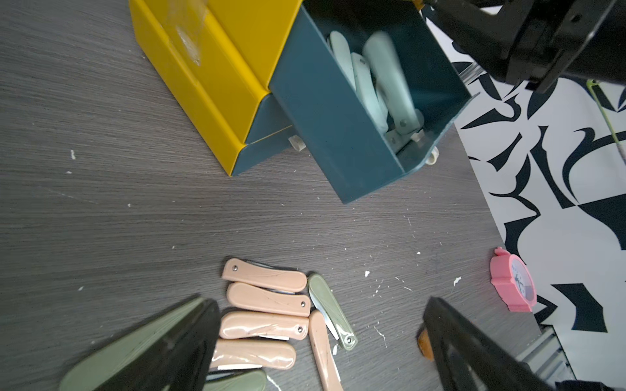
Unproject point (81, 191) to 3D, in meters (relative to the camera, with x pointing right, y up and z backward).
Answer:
(-0.224, -0.003, -0.206)

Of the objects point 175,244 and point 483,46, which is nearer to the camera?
point 483,46

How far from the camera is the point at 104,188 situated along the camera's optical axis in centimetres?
21.6

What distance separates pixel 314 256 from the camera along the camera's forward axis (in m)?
0.30

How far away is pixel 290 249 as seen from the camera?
290mm

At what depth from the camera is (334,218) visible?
0.34 meters

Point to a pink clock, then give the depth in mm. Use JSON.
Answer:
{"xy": [513, 284], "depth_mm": 479}

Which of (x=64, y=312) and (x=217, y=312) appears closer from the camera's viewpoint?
(x=217, y=312)

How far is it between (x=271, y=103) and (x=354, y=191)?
9.8 cm

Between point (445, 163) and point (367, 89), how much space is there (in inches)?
20.09

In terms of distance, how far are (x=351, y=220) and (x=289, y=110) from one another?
0.24 metres

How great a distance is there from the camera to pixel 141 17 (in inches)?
9.28

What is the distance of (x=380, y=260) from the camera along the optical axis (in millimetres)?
361

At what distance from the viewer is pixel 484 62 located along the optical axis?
143 millimetres

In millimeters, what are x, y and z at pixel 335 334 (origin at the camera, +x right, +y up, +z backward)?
(21, -174, -277)

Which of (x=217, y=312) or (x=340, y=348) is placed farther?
(x=340, y=348)

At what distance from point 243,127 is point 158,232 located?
13.6 cm

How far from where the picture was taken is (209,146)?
273 millimetres
